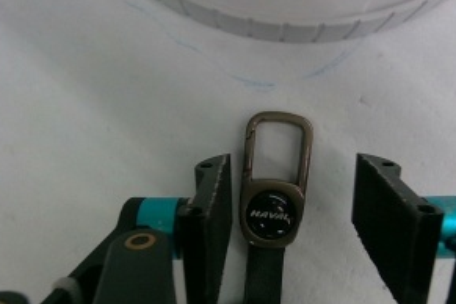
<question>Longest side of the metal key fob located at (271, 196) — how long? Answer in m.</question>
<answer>0.042 m</answer>
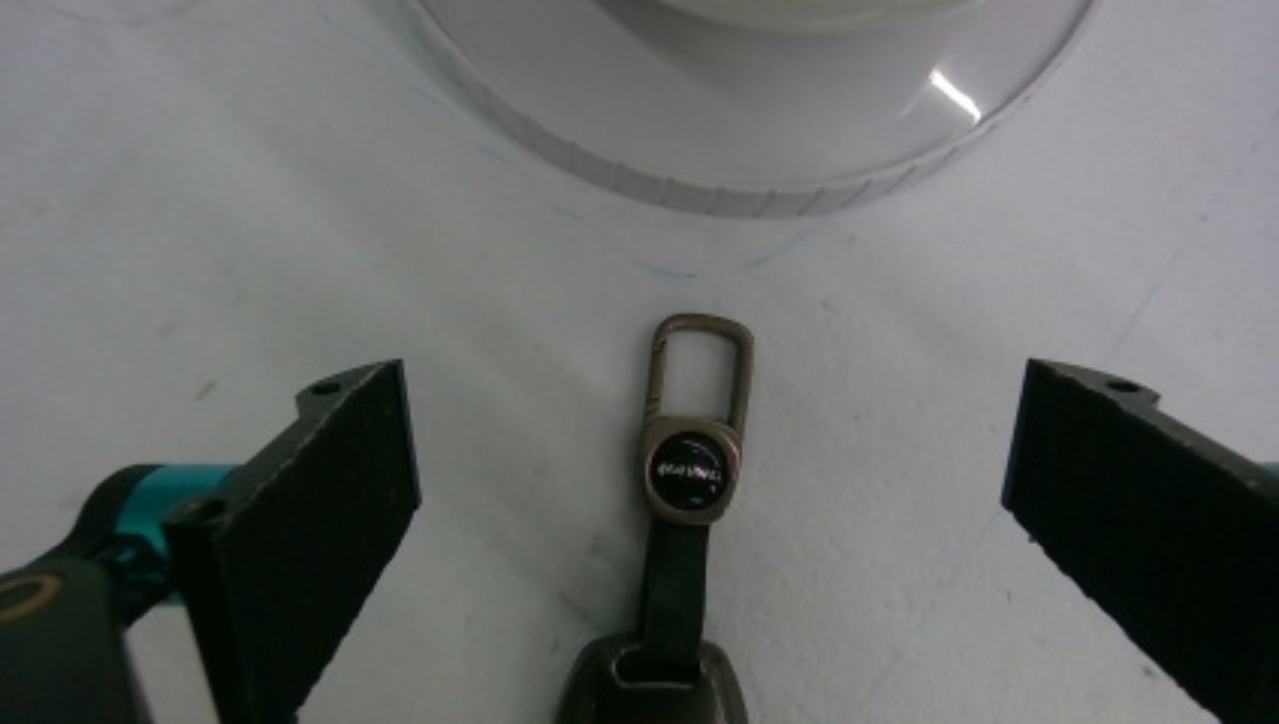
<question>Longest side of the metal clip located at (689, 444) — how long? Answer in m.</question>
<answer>0.043 m</answer>
